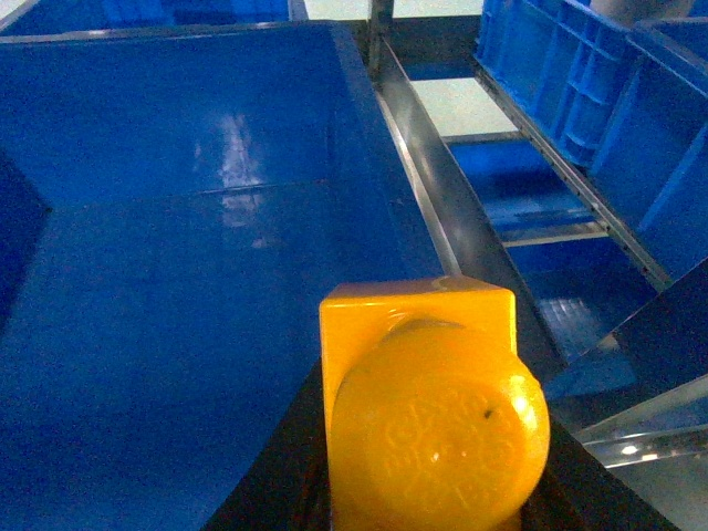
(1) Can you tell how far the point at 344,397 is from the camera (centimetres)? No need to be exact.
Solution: about 7 centimetres
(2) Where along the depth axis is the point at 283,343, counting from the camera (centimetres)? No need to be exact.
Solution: about 38 centimetres
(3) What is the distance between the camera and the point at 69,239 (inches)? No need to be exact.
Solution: about 18 inches
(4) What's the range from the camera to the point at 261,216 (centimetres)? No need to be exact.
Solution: about 47 centimetres
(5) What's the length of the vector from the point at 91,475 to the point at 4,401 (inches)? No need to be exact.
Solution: about 4 inches
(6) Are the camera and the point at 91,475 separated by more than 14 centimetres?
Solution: yep
